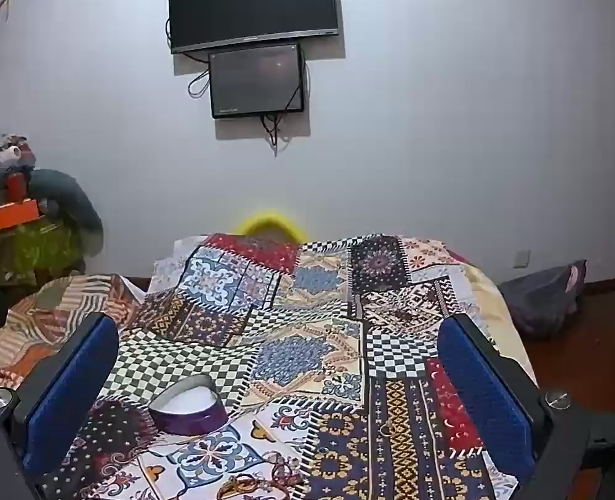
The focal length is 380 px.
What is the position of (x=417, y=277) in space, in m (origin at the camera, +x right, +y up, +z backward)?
(0.256, -0.066, -0.859)

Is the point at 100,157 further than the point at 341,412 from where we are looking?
Yes

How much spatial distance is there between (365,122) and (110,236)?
4.529 ft

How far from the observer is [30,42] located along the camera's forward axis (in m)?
1.453

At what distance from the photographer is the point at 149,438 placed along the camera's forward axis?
0.417 m

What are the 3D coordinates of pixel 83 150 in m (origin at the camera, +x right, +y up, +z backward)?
(-1.132, 0.486, -1.640)

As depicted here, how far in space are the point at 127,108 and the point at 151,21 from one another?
43.5 cm

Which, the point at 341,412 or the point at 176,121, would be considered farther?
the point at 176,121

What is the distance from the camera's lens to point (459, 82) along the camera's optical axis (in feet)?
4.647

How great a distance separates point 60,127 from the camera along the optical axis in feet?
5.265

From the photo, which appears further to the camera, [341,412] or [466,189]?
[466,189]

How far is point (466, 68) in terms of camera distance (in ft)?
4.572

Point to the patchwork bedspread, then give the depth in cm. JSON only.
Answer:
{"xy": [385, 420], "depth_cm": 42.1}

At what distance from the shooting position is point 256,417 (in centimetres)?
41.5

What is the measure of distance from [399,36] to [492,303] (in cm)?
117.9

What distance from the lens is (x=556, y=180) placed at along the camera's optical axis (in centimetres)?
151.5

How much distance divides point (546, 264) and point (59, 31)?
279.7 cm

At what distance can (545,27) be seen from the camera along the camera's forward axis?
4.181 ft
